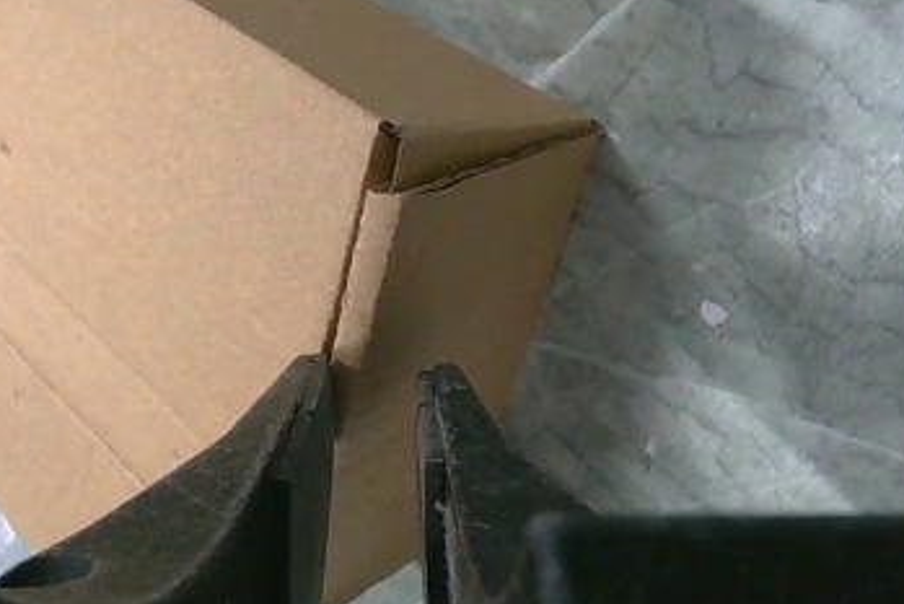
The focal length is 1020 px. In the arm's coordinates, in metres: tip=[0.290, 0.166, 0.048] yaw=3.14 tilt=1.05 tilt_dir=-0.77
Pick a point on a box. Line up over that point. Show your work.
Box: pixel (151, 164)
Where the gripper would land: (399, 369)
Offset right in the image ≈ -0.045 m
Offset up in the image ≈ 0.026 m
Image right, in the arm's axes = (cos(yaw), sin(yaw)) = (cos(3.14), sin(3.14)) = (-1.000, 0.002)
Image up, in the arm's axes = (-sin(yaw), cos(yaw)) = (-0.002, -1.000)
Move = offset right × image right + offset up × image up = -0.045 × (-1.000, 0.002) + 0.026 × (-0.002, -1.000) = (0.045, -0.026) m
New position = tip + move = (0.290, 0.166) + (0.045, -0.026) = (0.335, 0.140) m
Length of the move = √(0.045² + (-0.026)²) = 0.052 m
Lined up already (within 0.02 m)? 0.052 ≥ 0.02, so no
